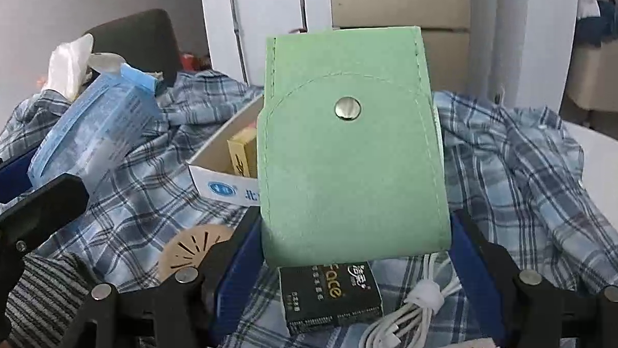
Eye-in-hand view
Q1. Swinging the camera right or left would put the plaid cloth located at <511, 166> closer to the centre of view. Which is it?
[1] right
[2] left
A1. [1] right

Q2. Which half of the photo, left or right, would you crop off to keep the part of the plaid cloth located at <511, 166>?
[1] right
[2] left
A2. [2] left

